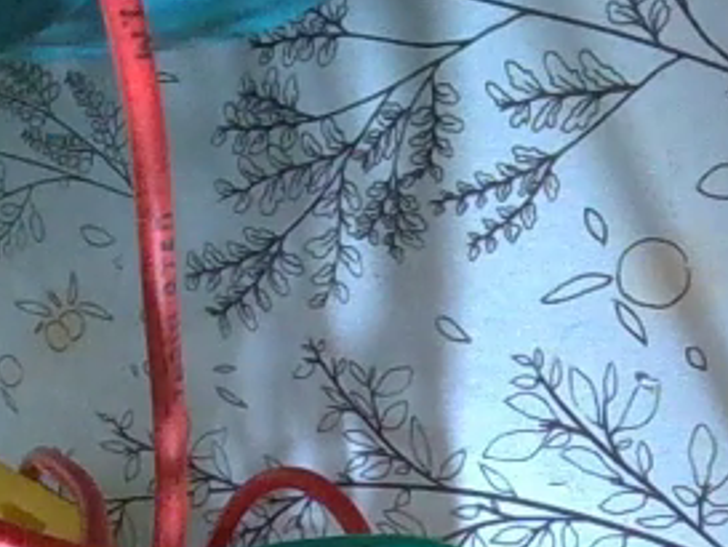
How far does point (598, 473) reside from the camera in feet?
0.443

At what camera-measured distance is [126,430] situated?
167 mm

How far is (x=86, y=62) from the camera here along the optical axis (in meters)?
0.165

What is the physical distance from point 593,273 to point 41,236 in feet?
0.297

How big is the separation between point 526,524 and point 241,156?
0.067 meters

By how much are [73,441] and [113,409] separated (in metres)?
0.011

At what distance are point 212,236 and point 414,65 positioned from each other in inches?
1.57

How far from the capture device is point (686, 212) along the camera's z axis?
12.9 centimetres

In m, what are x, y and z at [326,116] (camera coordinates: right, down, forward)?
(-0.005, -0.022, 0.149)

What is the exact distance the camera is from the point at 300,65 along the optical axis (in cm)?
15.0

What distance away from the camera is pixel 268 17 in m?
0.136

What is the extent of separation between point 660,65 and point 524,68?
0.017 meters

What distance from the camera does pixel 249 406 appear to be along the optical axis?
0.157 meters

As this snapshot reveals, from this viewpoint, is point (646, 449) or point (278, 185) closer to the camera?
point (646, 449)

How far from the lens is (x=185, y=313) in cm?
16.1

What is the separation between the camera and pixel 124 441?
167mm

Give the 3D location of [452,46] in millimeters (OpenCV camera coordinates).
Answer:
(11, -29, 141)

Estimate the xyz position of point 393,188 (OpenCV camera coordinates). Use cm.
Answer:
(0.4, -1.1, 14.5)
